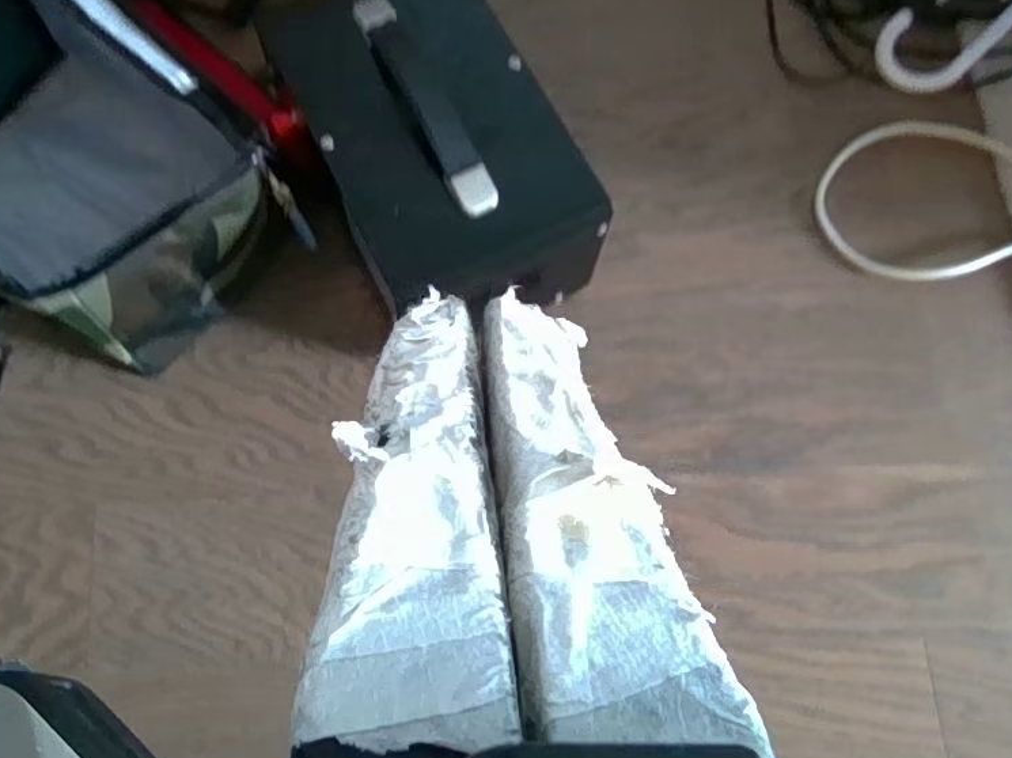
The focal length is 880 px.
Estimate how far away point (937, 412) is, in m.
0.677
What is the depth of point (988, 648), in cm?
62.5
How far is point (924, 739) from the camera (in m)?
0.610
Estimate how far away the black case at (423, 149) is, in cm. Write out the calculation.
Actual span ≈ 16.3 cm
Edge pixels: (339, 190), (542, 93)
Span in the image = sqrt((542 - 339)^2 + (190 - 93)^2) = 225 px
Distance from the camera = focal length * actual span / span in the image = 880 * 16.3 / 225 = 63.8 cm
